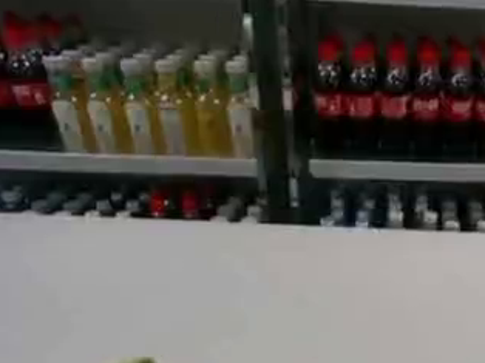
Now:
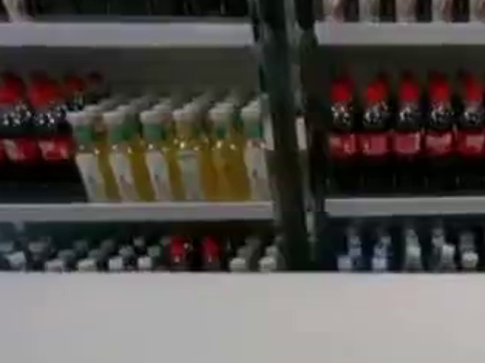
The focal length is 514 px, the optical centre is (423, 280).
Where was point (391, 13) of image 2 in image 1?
out of view
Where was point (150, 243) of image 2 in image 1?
[128, 197]
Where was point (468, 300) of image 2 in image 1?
[449, 257]
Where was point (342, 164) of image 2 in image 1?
[327, 124]
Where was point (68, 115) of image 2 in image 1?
[44, 59]
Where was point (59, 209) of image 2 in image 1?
[33, 157]
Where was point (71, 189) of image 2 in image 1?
[47, 137]
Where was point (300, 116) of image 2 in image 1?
[286, 72]
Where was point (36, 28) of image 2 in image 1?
out of view
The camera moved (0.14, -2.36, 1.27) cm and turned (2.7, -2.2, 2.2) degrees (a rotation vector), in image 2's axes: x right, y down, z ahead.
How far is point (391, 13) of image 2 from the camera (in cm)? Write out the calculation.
Match in image 1: out of view, so can't triangulate
Estimated depth ≈ 104.1 cm
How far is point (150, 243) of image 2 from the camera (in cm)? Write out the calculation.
Match in image 1: (128, 197)
Lens distortion: small
Without the rotation = (128, 197) rotated by (-2.7, 2.2, -2.2) degrees = (153, 234)
Shift in y = 234 - 243 = -9 px, too small to triangulate
Estimated depth ≈ 129.1 cm
